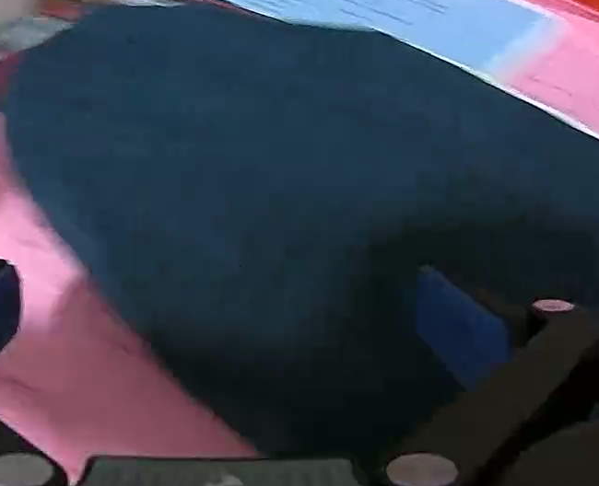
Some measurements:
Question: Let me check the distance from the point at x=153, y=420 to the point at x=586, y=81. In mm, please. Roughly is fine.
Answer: 239 millimetres

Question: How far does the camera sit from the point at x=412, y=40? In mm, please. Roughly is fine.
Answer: 293 millimetres

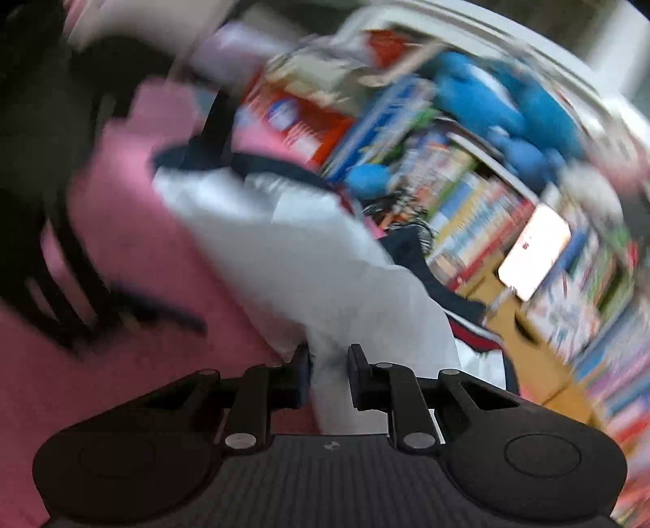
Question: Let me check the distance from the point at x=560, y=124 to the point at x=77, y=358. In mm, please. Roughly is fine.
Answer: 644 millimetres

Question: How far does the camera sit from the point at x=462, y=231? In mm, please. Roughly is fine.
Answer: 500 millimetres

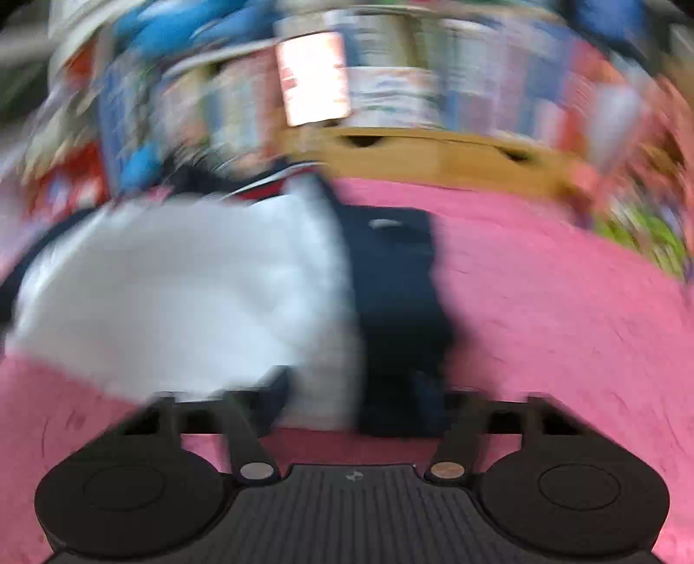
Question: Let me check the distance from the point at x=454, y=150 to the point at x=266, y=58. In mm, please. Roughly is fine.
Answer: 323 millimetres

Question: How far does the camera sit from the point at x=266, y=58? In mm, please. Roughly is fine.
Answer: 391 millimetres

